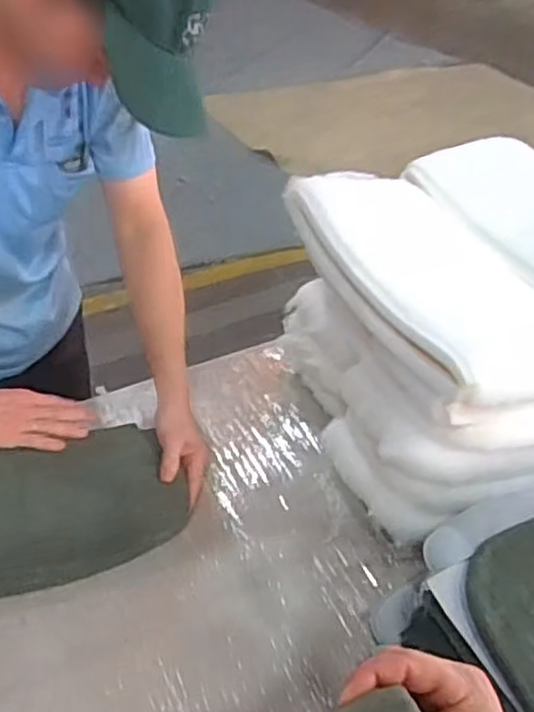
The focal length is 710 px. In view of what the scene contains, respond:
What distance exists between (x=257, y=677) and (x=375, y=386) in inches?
15.01

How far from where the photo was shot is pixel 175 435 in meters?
0.960

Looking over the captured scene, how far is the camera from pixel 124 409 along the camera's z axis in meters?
1.129

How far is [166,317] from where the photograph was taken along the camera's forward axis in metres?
1.027

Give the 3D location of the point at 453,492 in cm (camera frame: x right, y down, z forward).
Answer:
(22.3, 16.5, 83.5)

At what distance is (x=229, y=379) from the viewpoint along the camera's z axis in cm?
118.9

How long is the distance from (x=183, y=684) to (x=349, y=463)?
14.27 inches

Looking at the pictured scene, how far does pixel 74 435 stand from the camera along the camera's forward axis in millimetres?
987

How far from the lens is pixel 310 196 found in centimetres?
97.2

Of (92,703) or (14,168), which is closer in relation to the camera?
(92,703)

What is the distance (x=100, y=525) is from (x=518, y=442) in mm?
513

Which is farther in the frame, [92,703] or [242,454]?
[242,454]

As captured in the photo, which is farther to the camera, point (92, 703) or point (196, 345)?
point (196, 345)

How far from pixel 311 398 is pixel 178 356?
242 millimetres

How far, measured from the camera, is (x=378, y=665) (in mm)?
407

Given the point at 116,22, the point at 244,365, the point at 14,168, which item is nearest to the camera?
the point at 116,22

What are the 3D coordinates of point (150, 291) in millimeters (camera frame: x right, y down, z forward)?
(-168, -90, 1034)

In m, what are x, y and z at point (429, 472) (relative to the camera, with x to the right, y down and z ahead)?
(0.195, 0.142, 0.842)

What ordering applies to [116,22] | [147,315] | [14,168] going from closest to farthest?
[116,22] < [14,168] < [147,315]

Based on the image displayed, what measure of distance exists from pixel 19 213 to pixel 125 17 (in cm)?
33.2

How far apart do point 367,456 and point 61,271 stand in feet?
1.901

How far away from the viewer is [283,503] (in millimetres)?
971

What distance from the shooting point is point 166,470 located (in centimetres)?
93.1
